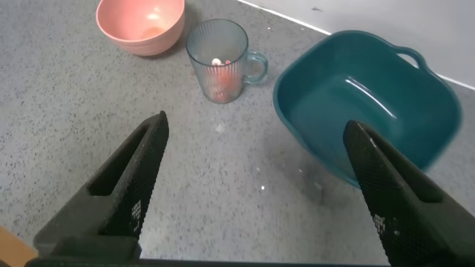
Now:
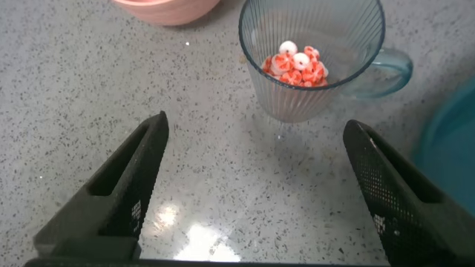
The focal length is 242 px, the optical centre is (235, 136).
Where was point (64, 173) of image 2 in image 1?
[75, 149]
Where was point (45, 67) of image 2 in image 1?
[58, 86]
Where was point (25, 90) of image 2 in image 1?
[43, 101]
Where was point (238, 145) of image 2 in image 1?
[193, 120]
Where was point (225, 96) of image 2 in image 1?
[184, 94]
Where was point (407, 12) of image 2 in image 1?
[283, 44]
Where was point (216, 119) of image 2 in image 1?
[178, 107]
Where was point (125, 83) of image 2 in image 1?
[117, 92]
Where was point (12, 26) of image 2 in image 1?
[32, 63]
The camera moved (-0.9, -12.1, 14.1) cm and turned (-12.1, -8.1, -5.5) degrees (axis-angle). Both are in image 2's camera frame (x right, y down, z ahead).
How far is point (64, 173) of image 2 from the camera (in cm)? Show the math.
Same point in image 1: (75, 149)
Lens distortion: small
With the camera's turn undone = (75, 149) rotated by (12.1, 8.1, 5.5) degrees = (120, 86)
Shift in y = 86 − 173 = -87 px
Pixels from centre = 86 − 136 = -50 px
Depth = (focal length × move down − pixels from centre × move ahead) / shift = (242 × (-12.1) − (-50) × 14.1) / (-87) = (-2928.2 − (-705)) / (-87) = -2223.2 / (-87) = 25.6 cm
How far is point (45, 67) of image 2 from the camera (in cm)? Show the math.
Same point in image 1: (58, 86)
Lens distortion: small
With the camera's turn undone = (58, 86) rotated by (12.1, 8.1, 5.5) degrees = (103, 21)
Shift in x = 103 − 45 = 58 px
Pixels from centre = 103 − 235 = -132 px
Depth = (focal length × move right − pixels from centre × move ahead) / shift = (242 × (-0.9) − (-132) × 14.1) / 58 = (-217.8 − (-1861.2)) / 58 = 1643.4 / 58 = 28.3 cm
